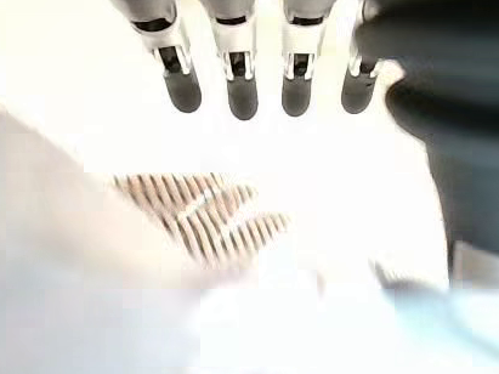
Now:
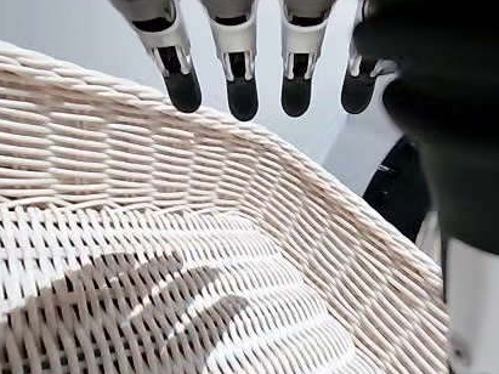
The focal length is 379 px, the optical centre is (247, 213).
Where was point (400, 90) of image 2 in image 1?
on the gripper
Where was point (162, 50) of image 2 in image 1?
on the gripper
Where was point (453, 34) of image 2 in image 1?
on the gripper
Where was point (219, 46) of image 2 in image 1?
on the gripper
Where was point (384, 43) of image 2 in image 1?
on the gripper
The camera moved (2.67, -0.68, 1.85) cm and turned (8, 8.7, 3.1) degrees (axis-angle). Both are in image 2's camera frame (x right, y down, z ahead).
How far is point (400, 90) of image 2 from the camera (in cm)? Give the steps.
Same point in image 1: it moves with the camera, so can't triangulate
Depth by eye ≈ 6.0 cm
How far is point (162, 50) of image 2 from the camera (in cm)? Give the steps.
Same point in image 1: it moves with the camera, so can't triangulate
Depth by eye ≈ 13.0 cm
